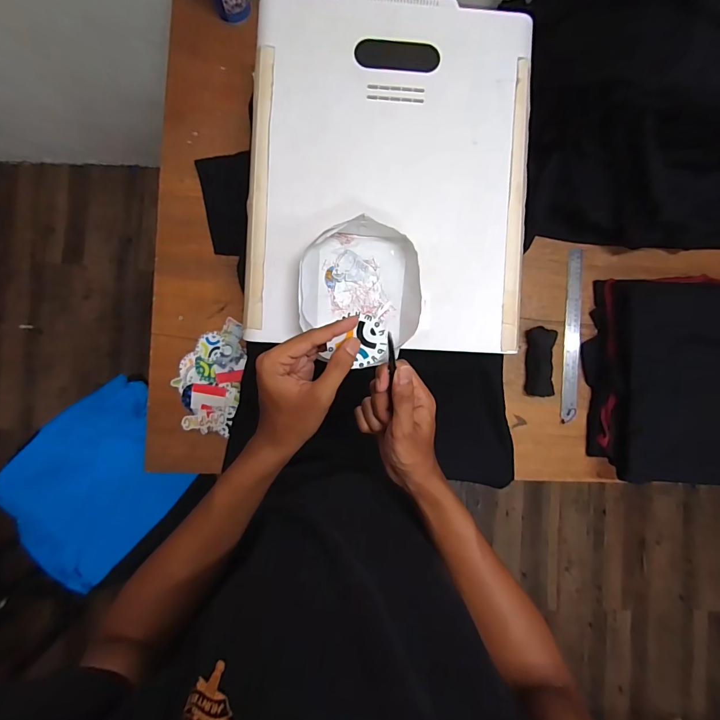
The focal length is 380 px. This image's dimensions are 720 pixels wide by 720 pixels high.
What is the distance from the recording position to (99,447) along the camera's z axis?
883mm

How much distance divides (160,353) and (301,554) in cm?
48.8

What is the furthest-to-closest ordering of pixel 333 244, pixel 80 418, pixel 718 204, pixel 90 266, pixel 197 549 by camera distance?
pixel 90 266, pixel 80 418, pixel 718 204, pixel 333 244, pixel 197 549

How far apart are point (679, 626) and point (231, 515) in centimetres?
204.5

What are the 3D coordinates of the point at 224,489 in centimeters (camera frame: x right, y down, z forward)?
(-12.5, 11.9, 35.6)

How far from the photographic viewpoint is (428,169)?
0.550m

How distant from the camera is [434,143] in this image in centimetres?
54.9

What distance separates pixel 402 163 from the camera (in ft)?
1.811

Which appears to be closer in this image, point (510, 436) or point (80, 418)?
point (510, 436)

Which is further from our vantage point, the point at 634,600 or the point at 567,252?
the point at 634,600

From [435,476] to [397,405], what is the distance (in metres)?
0.088

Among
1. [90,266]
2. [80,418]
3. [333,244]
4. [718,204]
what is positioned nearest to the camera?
[333,244]

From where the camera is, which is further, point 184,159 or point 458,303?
point 184,159

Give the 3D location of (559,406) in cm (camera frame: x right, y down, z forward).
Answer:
(37.6, 8.6, 72.7)

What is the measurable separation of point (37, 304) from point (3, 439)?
1.708 feet

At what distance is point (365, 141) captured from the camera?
54.9 cm

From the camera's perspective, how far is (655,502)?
1521 mm

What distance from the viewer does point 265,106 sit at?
1.768 ft

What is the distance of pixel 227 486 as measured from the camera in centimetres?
35.6

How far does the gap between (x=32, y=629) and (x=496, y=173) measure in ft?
6.013

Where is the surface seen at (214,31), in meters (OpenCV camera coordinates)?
(-0.273, -0.619, 0.701)

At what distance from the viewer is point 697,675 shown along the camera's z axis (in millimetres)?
1567

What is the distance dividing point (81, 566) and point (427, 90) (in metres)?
1.208
